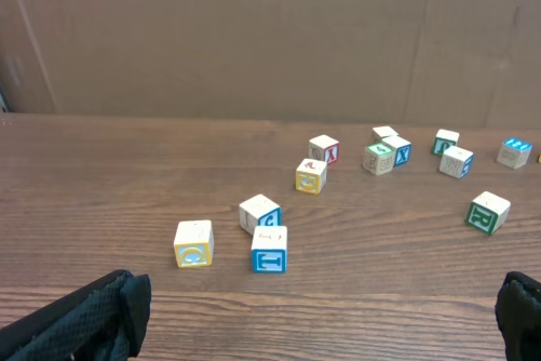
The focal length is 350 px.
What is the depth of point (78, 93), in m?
0.648
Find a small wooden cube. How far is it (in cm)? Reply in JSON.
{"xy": [269, 245], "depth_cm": 30.5}
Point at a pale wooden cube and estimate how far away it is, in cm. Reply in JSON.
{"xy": [259, 210], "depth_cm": 34.6}
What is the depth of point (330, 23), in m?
0.548
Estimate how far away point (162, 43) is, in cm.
58.1
